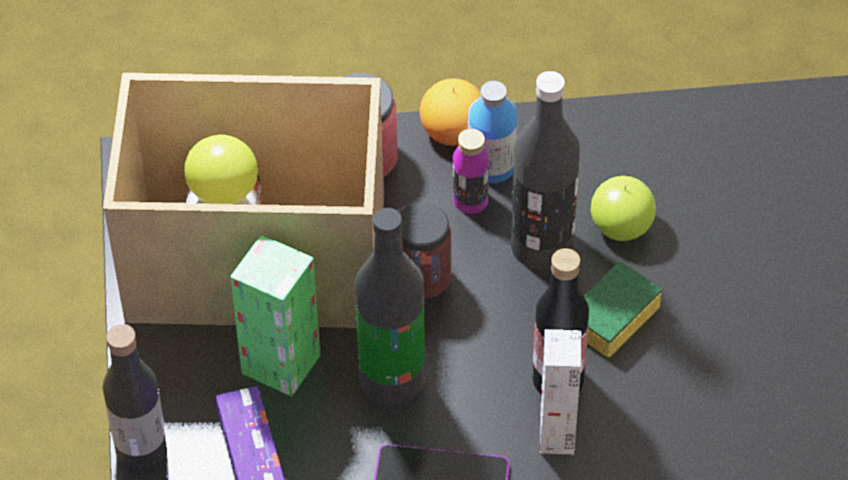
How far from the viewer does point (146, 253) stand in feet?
9.253

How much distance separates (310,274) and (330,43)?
4.625 ft

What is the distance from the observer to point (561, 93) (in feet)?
9.056

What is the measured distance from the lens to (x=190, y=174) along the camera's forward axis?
2.839 m

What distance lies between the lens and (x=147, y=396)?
269.5cm

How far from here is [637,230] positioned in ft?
9.713

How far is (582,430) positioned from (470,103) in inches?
17.99

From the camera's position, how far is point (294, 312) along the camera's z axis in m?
2.762

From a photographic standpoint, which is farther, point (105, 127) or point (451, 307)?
point (105, 127)

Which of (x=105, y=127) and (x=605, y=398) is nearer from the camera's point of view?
(x=605, y=398)

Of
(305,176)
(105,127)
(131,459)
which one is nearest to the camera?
(131,459)

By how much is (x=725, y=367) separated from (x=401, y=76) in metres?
1.321

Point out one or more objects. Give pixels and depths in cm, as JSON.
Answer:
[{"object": "jar", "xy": [428, 244], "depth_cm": 286.3}, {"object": "box", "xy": [276, 315], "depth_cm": 274.5}]

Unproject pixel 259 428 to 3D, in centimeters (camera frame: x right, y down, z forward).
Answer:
(-18.6, 21.3, 279.2)

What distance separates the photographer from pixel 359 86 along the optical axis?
2.869 m

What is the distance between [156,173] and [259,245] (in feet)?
0.989

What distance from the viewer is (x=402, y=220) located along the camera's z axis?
288.3 centimetres

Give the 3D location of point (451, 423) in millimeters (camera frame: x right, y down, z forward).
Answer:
(32, 211, 2840)
